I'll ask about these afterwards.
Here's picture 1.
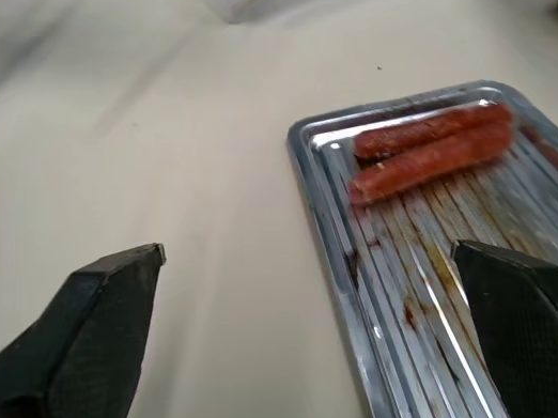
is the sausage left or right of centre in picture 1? Right.
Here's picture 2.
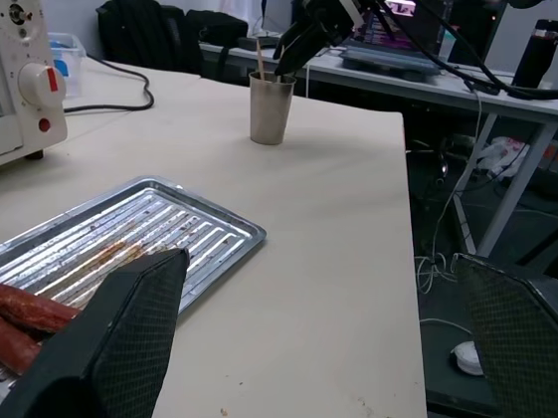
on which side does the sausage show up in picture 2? Left.
